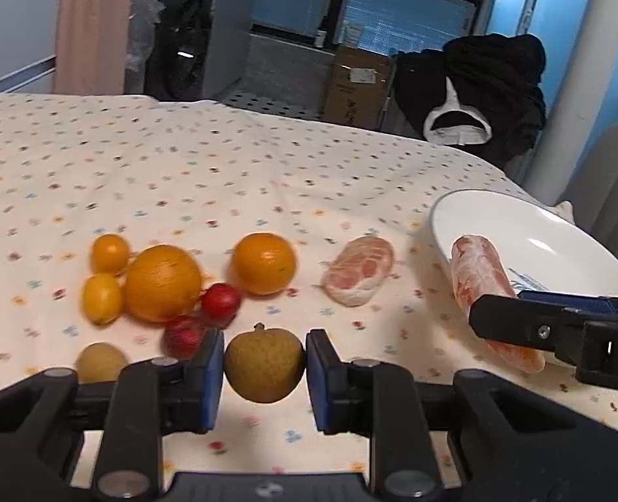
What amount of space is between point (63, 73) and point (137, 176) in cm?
92.9

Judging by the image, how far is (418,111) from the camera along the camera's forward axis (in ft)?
4.01

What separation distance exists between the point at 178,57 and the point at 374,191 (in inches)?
61.98

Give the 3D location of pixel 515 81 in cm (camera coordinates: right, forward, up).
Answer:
(55.3, 115.3, 43.5)

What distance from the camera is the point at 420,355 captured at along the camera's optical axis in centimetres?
28.7

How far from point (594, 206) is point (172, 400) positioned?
134.2cm

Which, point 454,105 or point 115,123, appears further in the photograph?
point 454,105

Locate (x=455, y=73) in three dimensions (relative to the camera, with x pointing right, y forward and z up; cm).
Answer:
(39.3, 119.0, 45.9)

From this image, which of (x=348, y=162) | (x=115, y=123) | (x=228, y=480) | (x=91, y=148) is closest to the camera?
(x=228, y=480)

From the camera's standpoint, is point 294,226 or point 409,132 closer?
point 294,226

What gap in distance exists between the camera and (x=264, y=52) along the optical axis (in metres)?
2.70

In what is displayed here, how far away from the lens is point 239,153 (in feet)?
1.45

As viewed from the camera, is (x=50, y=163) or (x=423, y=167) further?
(x=423, y=167)

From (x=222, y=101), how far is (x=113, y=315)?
2.48m

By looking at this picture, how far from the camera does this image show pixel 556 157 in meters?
1.26

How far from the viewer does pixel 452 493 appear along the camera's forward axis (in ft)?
0.20

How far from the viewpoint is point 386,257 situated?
0.33m

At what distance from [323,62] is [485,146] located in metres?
1.68

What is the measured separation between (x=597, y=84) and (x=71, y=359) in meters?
1.39

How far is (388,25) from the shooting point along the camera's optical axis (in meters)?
2.63

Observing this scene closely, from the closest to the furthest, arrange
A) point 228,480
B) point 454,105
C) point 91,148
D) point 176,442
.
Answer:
1. point 228,480
2. point 176,442
3. point 91,148
4. point 454,105

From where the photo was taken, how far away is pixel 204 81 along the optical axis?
86.15 inches

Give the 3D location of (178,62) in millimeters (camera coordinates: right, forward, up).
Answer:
(-503, 1760, 736)
